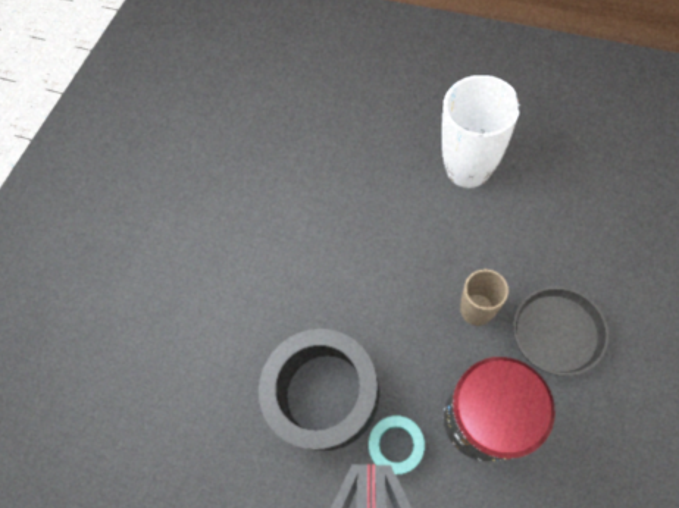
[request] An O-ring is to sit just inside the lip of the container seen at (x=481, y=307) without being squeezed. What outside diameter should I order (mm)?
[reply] 36 mm
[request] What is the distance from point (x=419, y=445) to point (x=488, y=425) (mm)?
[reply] 103 mm
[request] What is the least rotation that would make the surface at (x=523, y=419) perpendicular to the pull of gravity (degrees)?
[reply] 0°
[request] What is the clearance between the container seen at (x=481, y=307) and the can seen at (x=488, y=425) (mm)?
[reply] 52 mm
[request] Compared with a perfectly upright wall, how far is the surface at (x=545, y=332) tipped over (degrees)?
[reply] 90°
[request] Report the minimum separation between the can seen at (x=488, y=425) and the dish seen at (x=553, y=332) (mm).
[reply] 32 mm
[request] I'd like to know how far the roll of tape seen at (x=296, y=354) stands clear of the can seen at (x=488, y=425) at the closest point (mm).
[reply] 62 mm
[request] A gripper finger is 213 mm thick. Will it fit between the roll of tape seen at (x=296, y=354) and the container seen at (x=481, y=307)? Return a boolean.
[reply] false
